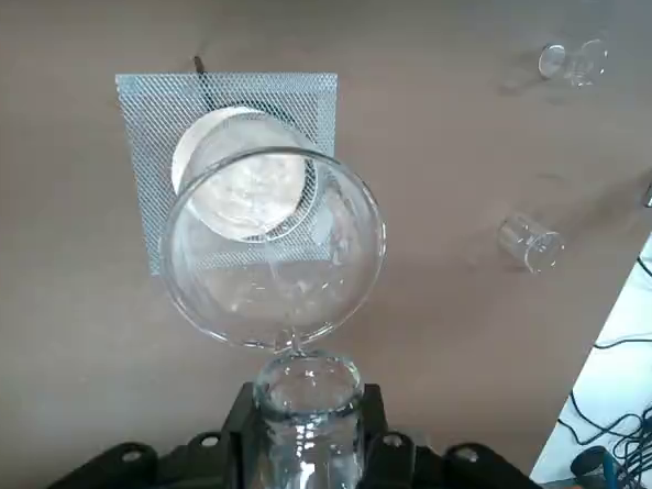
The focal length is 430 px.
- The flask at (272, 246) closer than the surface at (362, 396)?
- no
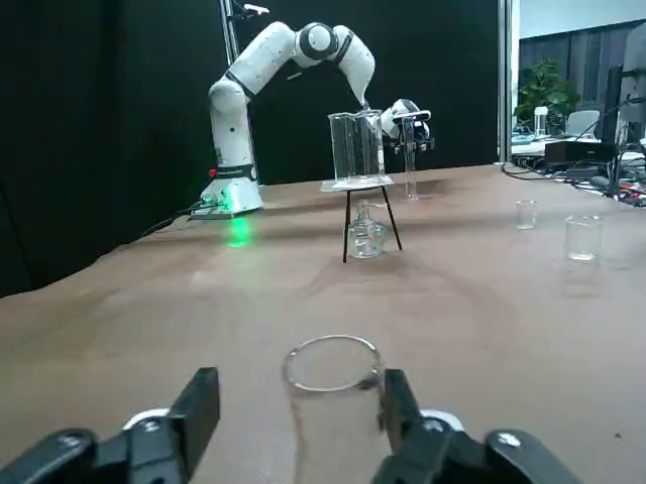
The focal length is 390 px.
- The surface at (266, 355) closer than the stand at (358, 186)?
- yes
